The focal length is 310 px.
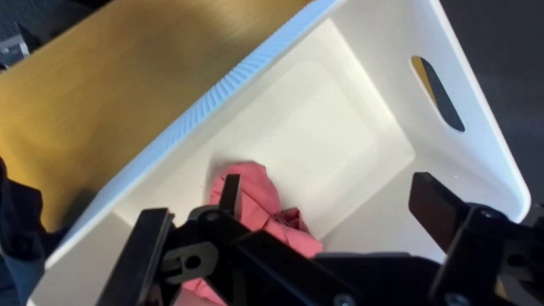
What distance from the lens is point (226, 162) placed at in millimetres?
374

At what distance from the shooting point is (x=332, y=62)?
36.2 cm

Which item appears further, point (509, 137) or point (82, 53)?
point (509, 137)

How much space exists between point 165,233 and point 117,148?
0.309 m

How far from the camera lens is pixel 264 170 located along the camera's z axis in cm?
37.9

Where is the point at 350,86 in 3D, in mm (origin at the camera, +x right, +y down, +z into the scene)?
(95, -81, 376)

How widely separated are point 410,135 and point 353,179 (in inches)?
3.55

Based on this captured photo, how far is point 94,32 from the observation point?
0.331 metres

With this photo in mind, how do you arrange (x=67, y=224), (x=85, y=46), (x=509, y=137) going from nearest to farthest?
(x=85, y=46) < (x=67, y=224) < (x=509, y=137)

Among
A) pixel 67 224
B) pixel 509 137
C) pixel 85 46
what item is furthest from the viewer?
pixel 509 137

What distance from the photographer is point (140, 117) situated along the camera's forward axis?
36.8 cm

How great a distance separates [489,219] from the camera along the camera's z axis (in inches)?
4.26

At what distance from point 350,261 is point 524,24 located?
0.514 m

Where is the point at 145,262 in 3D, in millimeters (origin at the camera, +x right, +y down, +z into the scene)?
(-36, 31, 89)

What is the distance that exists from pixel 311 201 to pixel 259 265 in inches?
13.22

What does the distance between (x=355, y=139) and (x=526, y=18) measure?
296 mm

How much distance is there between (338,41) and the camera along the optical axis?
0.353m

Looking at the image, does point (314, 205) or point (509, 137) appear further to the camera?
point (509, 137)

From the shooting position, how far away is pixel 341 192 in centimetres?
41.8

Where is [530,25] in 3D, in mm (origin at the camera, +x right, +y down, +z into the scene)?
(359, -178, 433)

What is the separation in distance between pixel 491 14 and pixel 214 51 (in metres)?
0.369

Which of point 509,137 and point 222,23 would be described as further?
point 509,137

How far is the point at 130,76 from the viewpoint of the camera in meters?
0.352
